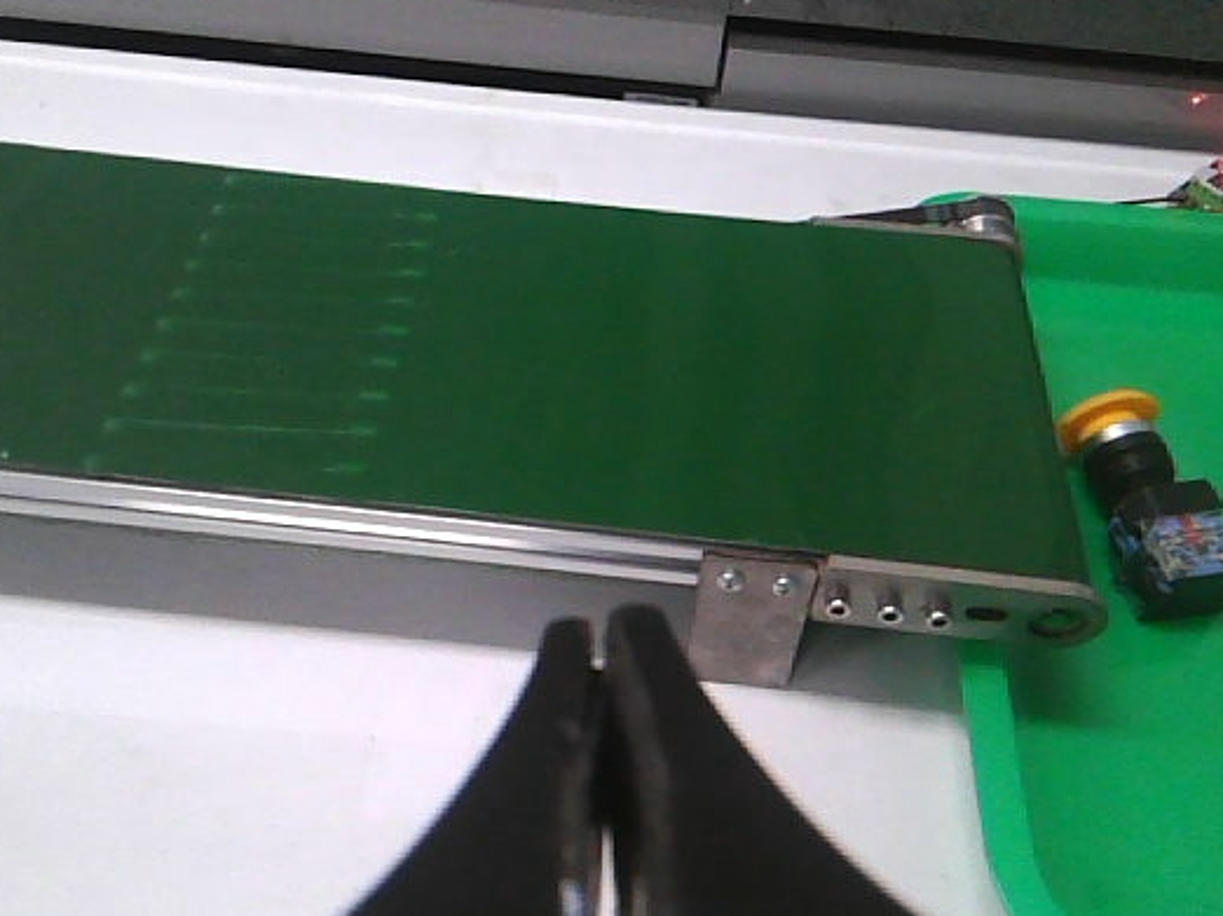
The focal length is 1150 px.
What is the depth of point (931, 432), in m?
0.360
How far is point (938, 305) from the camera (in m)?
0.400
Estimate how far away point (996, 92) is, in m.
0.584
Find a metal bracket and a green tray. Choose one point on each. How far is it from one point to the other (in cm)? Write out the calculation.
Metal bracket: pixel (755, 596), depth ≈ 33.9 cm
Green tray: pixel (1167, 764), depth ≈ 36.0 cm
Gap across the image ≈ 14.1 cm
Depth gap = 36.0 − 33.9 = 2.1 cm
Distance = √(gap across the image² + depth gap²) = √(14.1² + 2.1²) = 14.3 cm
